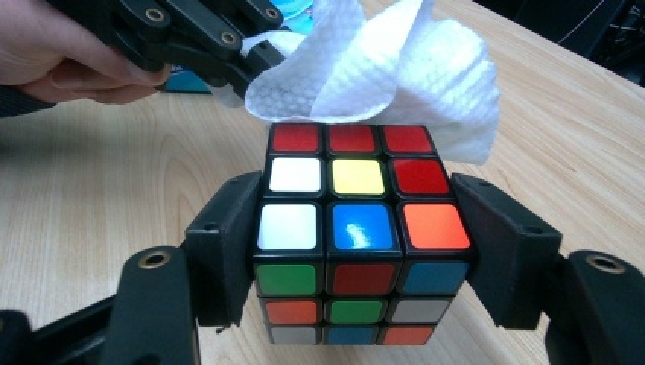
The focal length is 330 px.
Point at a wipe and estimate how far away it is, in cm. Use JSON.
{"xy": [397, 69], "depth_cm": 10.8}
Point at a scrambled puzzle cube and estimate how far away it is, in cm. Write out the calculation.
Position in the image: (364, 250)
Opposite edges: (258, 233), (468, 236)
Span in pixels = sqrt((468 - 258)**2 + (236 - 233)**2) = 210 px
Physical span ~ 4.7 cm
Depth = focal length * physical span / span in pixels = 330 * 4.7 / 210 = 7.4 cm
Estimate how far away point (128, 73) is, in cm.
12.7
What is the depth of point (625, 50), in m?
1.359
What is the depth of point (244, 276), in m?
0.073
